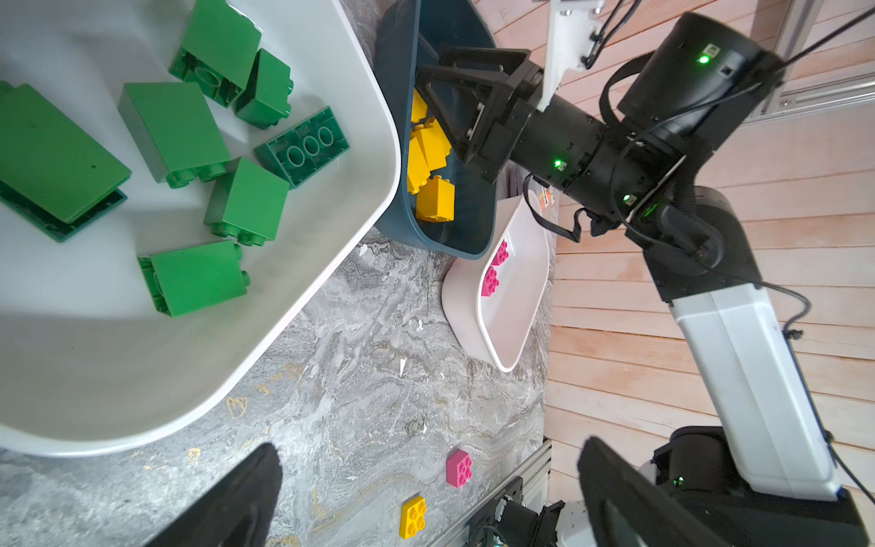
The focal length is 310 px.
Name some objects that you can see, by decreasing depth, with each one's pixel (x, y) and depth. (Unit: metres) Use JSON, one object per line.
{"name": "white plastic bin", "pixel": [494, 329], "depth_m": 0.479}
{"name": "pink toy brick", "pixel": [491, 282], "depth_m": 0.453}
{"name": "yellow toy brick", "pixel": [413, 512], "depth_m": 0.351}
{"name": "yellow toy brick", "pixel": [435, 200], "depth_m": 0.336}
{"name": "yellow toy brick", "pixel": [418, 172], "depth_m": 0.306}
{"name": "dark blue plastic bin", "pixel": [412, 33], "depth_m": 0.250}
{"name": "green toy brick", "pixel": [295, 155], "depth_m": 0.221}
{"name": "green toy brick", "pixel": [264, 103], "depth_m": 0.190}
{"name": "green toy brick", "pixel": [246, 204], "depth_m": 0.184}
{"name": "green toy brick", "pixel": [218, 49], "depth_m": 0.172}
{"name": "green toy brick", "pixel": [180, 282], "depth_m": 0.161}
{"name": "green toy brick", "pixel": [172, 126], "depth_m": 0.157}
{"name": "white plastic bin", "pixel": [89, 364], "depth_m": 0.156}

